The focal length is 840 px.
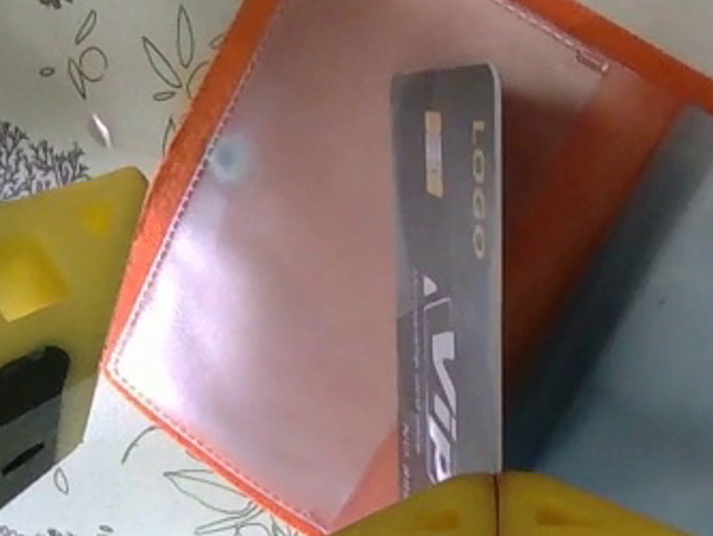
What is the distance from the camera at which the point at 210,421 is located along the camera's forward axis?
0.543 ft

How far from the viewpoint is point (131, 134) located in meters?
0.158

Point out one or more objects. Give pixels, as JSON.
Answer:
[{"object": "dark grey credit card", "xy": [448, 264]}]

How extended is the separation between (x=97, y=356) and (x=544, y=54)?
78 mm

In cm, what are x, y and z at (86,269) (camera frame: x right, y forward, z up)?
(-3.4, 11.2, 0.0)

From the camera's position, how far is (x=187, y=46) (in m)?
0.150

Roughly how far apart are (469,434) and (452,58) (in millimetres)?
62

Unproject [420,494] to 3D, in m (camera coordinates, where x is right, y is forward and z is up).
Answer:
(0.007, 0.086, -0.023)

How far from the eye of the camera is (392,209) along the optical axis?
0.458 ft

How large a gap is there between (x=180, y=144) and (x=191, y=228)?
1.5cm

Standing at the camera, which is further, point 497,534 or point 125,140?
point 125,140

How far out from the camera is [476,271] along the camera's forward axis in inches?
3.91

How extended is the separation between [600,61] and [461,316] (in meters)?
0.050

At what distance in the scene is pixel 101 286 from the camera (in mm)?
112

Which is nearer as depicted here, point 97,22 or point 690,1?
point 690,1

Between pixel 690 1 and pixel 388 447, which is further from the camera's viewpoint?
pixel 388 447

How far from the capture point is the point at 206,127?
15.2 centimetres

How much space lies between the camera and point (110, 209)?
0.120 m
